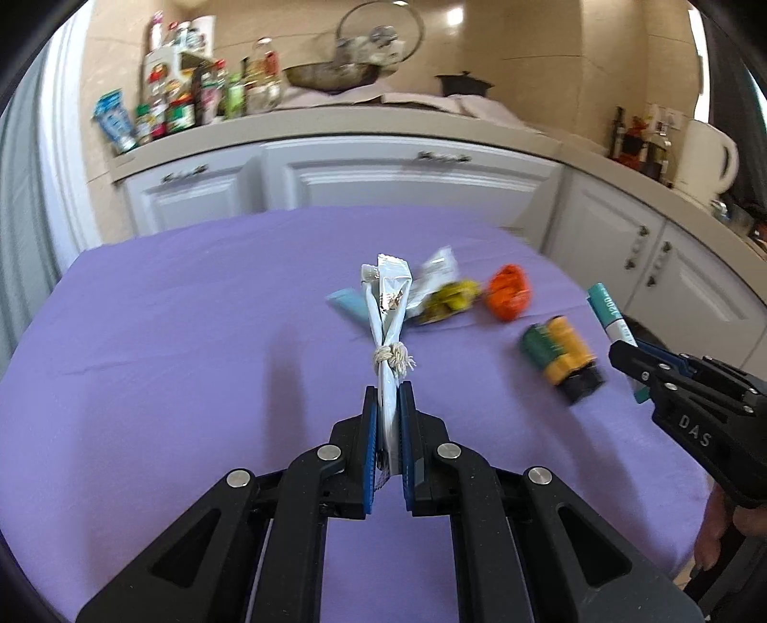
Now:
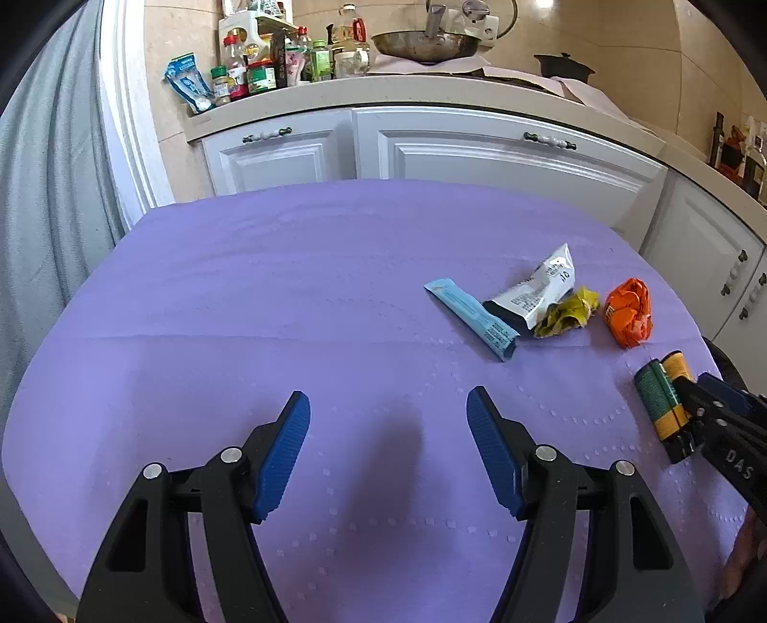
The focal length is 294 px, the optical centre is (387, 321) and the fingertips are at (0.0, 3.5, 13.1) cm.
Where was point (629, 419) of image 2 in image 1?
[516, 375]
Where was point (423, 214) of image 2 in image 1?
[325, 238]
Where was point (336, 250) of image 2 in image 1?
[251, 277]
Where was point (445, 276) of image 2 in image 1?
[344, 286]
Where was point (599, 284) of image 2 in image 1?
[485, 274]
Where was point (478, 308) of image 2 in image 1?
[370, 308]
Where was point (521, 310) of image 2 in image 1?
[407, 304]
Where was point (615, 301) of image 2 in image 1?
[495, 285]
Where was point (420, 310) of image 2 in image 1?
[323, 316]
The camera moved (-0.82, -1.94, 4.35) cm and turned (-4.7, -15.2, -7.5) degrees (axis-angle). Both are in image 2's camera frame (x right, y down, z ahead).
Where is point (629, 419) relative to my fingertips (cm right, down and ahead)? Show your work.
Match in image 1: (516, 375)
Lens distortion: too large to triangulate
Depth by eye ≈ 12.8 cm
Right of the camera ≈ 14.9 cm
Down from the camera ≈ 6.0 cm
Offset = (right, down, depth) − fingertips = (14.9, 6.0, 12.8) − (0.0, 3.5, 13.1) = (14.9, 2.5, -0.3) cm
Would closing now pinch that exact spot? no
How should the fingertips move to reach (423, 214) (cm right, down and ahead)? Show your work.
Match in image 1: (325, 238)
Lens distortion: small
Without the rotation = (325, 238) rotated by (4.7, 15.2, 7.5) degrees = (416, 210)
Shift in x = 416 − 423 = -7 px, too small to triangulate
Depth by eye ≈ 31.0 cm
Right of the camera ≈ 4.0 cm
Down from the camera ≈ -11.9 cm
Offset = (right, down, depth) − fingertips = (4.0, -11.9, 31.0) − (0.0, 3.5, 13.1) = (4.0, -15.4, 17.9) cm
Would closing now pinch that exact spot? no
